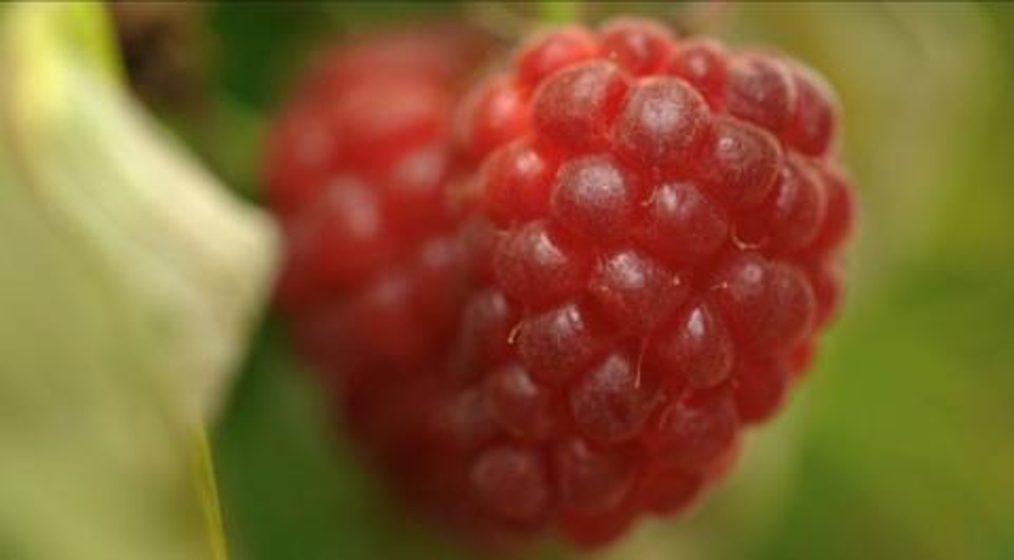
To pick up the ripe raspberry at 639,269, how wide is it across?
1.4 centimeters
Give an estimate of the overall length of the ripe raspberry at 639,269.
around 2.0 centimeters
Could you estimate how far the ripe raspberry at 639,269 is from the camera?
Somewhere near 11.3 centimeters.
